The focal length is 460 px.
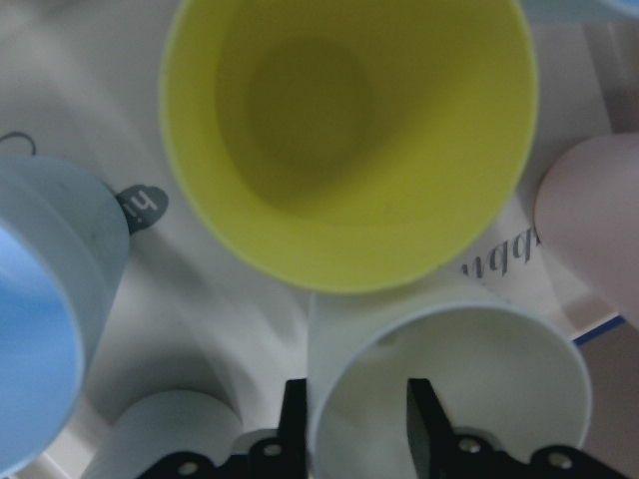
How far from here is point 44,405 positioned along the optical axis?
116mm

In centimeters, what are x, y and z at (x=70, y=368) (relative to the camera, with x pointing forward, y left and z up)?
(12.7, 7.0, -3.6)

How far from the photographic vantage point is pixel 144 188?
16.7 centimetres

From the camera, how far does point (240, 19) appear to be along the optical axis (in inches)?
4.72

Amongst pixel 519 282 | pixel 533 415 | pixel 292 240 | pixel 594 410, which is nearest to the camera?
pixel 292 240

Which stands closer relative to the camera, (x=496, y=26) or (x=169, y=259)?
(x=496, y=26)

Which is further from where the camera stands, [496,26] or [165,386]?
[165,386]

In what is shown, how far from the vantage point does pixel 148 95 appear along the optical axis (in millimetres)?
158

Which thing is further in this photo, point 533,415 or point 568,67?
point 568,67

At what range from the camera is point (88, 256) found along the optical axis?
0.11m

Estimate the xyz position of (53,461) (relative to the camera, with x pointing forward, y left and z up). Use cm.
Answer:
(19.4, 11.4, -9.4)

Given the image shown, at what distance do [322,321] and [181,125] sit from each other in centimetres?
7.6

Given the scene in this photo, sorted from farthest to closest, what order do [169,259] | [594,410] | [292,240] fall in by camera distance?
[594,410] > [169,259] > [292,240]

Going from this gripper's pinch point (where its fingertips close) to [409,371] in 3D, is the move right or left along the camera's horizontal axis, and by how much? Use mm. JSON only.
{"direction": "right", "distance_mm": 22}

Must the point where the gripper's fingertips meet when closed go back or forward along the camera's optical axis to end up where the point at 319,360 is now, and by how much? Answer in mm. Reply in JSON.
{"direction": "back", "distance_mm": 31}

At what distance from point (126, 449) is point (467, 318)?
4.96 inches

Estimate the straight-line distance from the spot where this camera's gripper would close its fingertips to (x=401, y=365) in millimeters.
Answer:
31

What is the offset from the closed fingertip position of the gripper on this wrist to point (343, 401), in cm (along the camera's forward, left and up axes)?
(0.9, 0.4, -0.1)

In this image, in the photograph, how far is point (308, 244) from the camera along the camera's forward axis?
0.12 m

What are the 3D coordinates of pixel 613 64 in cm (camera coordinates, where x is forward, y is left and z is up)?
(18.0, -11.3, 6.8)

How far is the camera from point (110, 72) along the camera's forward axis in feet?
0.51

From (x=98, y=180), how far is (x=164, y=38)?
5.3 cm

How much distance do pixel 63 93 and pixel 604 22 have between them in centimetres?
19.8

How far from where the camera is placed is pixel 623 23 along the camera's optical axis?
175mm

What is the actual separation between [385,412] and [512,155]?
11.3 cm

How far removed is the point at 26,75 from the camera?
5.94 inches

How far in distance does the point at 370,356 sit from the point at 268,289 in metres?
0.05
